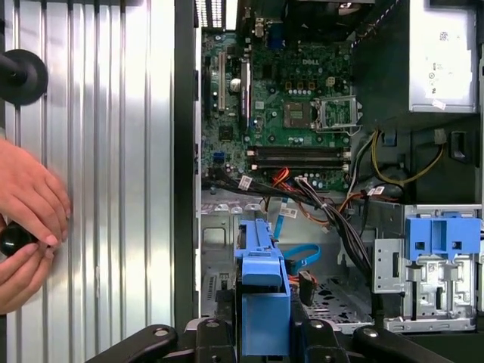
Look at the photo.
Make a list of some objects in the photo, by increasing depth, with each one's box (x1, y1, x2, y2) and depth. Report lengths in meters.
- blue drive bracket: [234, 219, 290, 356], 0.130 m
- blue cable: [274, 197, 288, 239], 0.428 m
- black round disc: [0, 49, 48, 106], 0.455 m
- green motherboard: [202, 33, 358, 191], 0.465 m

